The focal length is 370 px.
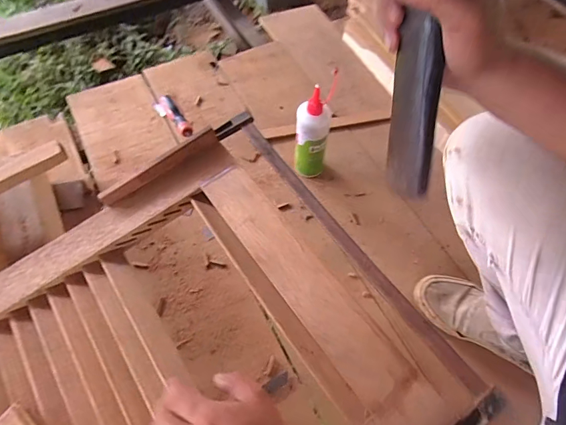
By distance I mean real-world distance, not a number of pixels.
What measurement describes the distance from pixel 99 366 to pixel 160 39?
2445 mm

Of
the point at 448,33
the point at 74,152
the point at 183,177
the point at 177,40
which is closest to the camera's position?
the point at 448,33

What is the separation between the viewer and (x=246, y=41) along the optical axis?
1.287 m

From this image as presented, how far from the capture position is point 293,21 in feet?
3.559

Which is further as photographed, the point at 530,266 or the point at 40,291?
the point at 40,291

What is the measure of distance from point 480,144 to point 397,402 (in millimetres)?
292

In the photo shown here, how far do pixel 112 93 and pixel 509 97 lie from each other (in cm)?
93.4

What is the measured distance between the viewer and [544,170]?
0.344 m

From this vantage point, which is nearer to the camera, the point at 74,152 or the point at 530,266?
the point at 530,266

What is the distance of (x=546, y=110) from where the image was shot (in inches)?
12.12

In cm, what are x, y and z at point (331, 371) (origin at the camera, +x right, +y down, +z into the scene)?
(5.9, 18.7, 44.4)

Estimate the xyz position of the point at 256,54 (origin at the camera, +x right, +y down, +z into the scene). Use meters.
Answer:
(-0.073, -0.444, 1.031)

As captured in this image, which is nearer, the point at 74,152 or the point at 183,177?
the point at 183,177

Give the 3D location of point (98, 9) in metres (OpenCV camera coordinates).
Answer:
(-0.606, -0.670, 1.243)

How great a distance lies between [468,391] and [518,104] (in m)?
0.313

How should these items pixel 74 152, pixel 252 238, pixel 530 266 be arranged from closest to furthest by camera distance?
1. pixel 530 266
2. pixel 252 238
3. pixel 74 152

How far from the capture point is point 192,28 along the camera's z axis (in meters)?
2.481

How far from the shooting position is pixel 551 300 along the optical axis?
360mm

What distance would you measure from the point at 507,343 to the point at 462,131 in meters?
0.375

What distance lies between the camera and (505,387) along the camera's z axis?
0.632 m

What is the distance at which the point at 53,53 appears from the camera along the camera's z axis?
7.238 ft

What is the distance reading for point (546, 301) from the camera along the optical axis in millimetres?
364

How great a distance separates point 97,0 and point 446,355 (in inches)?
55.81
